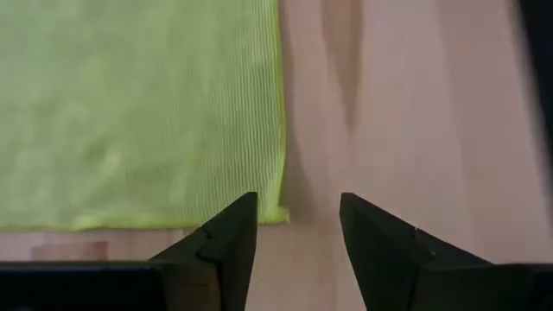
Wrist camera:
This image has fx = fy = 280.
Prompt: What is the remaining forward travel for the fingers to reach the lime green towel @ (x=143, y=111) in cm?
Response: 7.9

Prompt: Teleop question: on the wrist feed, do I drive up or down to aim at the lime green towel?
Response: up

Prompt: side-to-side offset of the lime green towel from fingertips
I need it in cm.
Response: 9.6 left

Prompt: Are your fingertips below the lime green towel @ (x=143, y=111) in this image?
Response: yes

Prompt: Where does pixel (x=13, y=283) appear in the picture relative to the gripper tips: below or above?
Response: below

